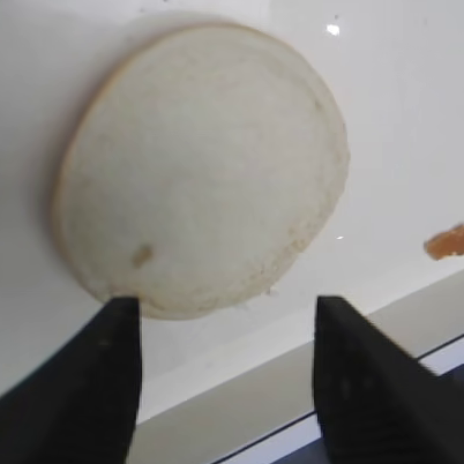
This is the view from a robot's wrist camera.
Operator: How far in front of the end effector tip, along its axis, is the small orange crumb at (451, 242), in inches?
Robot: 4.7 in
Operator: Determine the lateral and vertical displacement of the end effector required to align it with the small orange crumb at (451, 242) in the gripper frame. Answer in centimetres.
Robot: 9.8 cm right and 3.3 cm down
